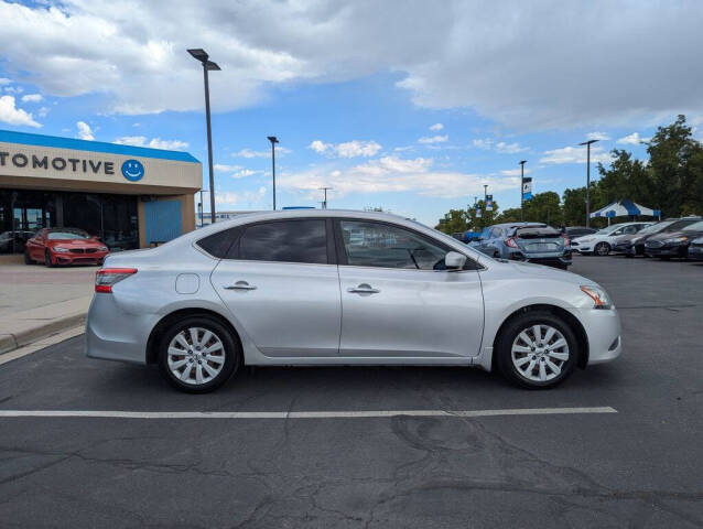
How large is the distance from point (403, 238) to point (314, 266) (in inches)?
33.0

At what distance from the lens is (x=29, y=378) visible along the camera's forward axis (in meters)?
5.23

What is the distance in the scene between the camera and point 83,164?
2248 cm

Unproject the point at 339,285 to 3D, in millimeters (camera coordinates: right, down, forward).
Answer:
(-98, 183, 4445)

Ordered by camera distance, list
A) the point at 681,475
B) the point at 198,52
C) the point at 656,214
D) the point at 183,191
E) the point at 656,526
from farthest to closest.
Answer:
1. the point at 656,214
2. the point at 183,191
3. the point at 198,52
4. the point at 681,475
5. the point at 656,526

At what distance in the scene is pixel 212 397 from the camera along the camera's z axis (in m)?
4.52

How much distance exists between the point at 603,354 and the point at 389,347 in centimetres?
191

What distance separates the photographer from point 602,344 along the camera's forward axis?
460 cm

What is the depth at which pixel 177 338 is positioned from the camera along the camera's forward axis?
177 inches

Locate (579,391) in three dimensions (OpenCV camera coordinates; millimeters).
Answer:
(1993, 1115, 4574)

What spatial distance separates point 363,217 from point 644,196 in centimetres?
3764

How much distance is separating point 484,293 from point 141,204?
26.8 meters

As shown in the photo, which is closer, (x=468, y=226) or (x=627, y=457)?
(x=627, y=457)

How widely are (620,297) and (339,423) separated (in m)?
8.21

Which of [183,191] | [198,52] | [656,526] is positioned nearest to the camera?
[656,526]

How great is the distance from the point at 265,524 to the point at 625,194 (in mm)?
39789

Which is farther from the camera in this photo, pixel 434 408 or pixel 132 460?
pixel 434 408

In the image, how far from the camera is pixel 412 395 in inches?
178

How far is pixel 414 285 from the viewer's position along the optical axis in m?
4.46

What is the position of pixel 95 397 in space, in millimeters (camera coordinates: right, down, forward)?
(-2275, 1179, 4637)

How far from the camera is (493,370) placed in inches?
199

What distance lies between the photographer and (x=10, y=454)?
341 cm

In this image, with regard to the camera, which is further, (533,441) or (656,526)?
(533,441)
